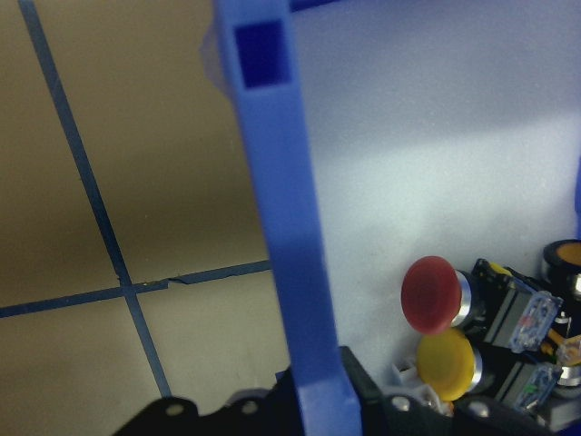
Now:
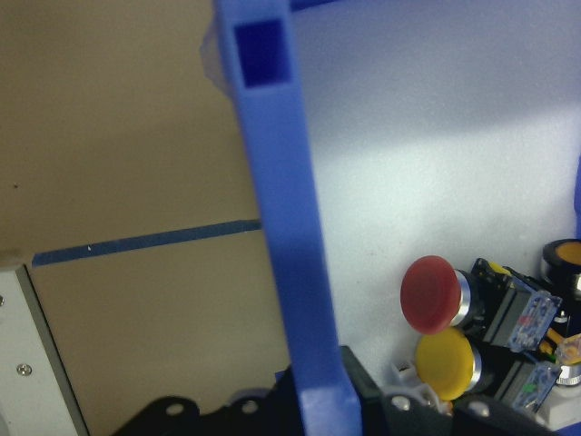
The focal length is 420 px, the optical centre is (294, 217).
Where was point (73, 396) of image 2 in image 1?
out of view
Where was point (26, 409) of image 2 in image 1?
out of view
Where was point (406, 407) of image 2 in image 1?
on the gripper
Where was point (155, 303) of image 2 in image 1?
out of view
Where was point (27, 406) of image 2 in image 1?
out of view
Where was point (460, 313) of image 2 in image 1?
moved
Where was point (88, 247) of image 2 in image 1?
out of view
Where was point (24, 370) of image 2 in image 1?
out of view
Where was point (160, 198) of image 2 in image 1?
out of view
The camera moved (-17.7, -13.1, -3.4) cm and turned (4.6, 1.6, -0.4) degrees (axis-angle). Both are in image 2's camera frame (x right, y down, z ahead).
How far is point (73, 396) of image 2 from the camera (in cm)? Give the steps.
In image 1: out of view, so can't triangulate
Depth ≈ 34.4 cm
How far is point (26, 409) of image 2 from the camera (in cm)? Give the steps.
In image 1: out of view, so can't triangulate
Depth ≈ 33.5 cm
